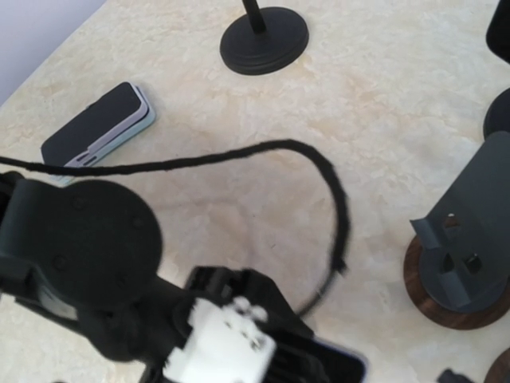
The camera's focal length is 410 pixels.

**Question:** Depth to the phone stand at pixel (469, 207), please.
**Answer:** 9.2 inches from the camera.

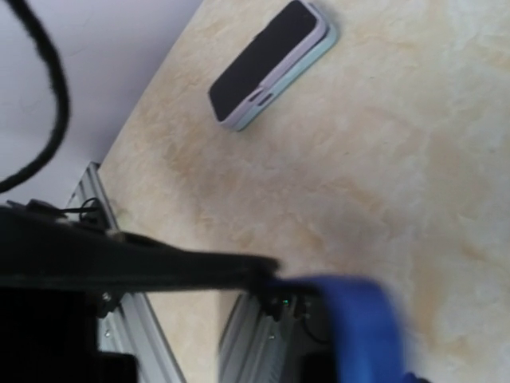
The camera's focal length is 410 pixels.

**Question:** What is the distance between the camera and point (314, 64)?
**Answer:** About 15.1 inches.

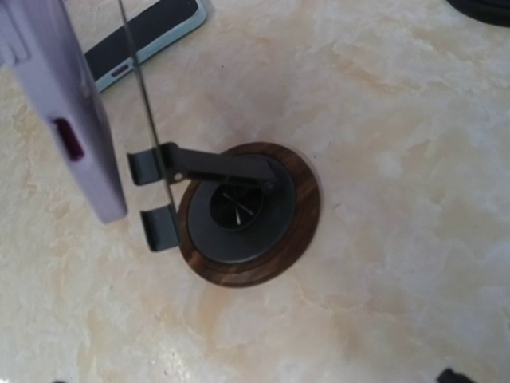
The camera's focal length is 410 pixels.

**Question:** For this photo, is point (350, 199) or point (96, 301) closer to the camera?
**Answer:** Closer: point (350, 199)

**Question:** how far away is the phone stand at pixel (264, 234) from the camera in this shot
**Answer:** It's about 8.8 inches away.

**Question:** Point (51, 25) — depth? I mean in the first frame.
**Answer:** It's about 26.4 inches away.

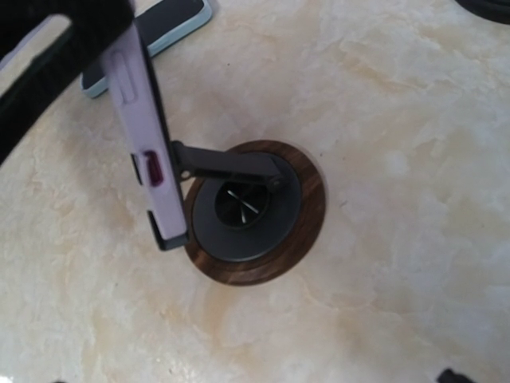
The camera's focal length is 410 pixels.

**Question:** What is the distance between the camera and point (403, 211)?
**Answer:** It's roughly 8.1 inches from the lens.

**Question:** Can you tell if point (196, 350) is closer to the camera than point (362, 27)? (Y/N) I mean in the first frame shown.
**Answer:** Y

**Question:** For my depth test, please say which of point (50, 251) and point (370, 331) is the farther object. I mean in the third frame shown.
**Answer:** Point (50, 251) is farther.

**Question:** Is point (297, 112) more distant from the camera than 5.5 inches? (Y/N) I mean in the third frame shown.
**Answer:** Y

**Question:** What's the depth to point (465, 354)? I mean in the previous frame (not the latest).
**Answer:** 6.4 inches, roughly.

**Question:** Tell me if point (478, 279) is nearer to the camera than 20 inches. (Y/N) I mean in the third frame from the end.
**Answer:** Y

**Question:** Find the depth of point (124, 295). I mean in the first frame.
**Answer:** I'd estimate 6.3 inches.

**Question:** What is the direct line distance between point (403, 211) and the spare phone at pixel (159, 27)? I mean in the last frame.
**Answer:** My estimate is 11.2 inches.

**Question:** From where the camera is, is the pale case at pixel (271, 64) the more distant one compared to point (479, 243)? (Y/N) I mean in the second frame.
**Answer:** Y

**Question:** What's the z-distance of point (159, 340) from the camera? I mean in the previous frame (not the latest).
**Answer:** Estimated at 9.1 inches.

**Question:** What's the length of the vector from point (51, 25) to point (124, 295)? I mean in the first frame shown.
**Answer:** Close to 27.3 inches.

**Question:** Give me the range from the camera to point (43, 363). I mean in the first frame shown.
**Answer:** About 14.6 inches.

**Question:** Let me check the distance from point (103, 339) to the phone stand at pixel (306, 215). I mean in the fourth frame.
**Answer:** Estimated: 6.2 inches.

